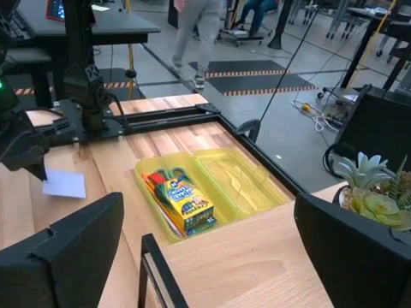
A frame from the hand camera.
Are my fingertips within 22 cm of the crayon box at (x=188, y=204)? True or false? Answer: false
